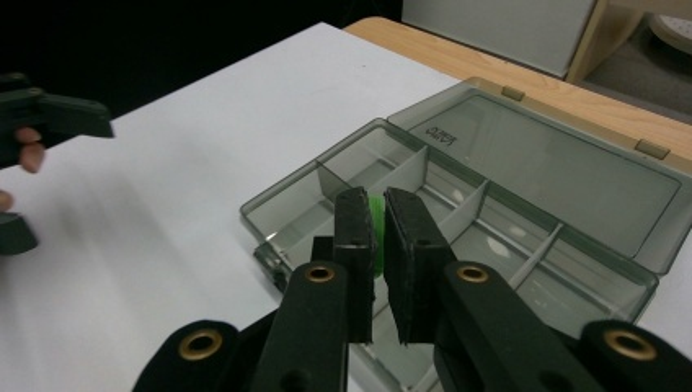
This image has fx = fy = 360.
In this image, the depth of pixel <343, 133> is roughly 33cm.
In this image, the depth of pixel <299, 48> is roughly 45cm.
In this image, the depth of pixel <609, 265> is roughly 19cm.
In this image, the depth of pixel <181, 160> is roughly 33cm.
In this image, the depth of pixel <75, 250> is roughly 27cm.
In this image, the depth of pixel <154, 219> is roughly 29cm.
